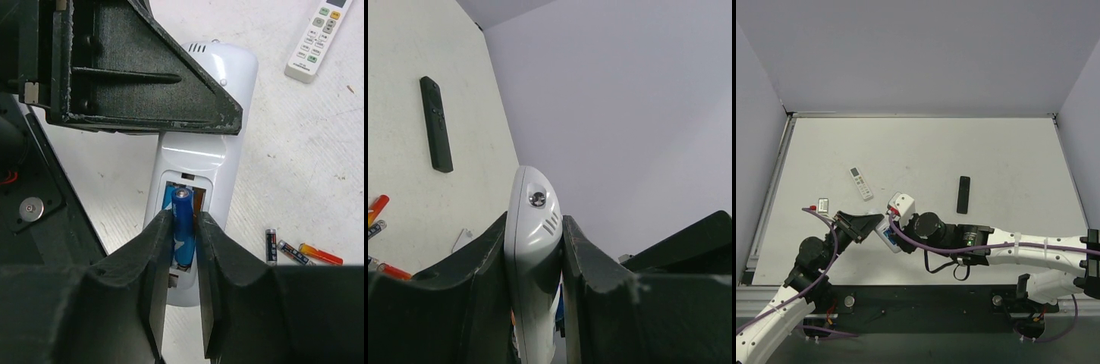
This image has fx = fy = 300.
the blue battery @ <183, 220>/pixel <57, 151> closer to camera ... blue battery @ <183, 220>
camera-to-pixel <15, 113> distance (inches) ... 15
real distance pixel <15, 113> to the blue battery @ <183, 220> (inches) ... 13
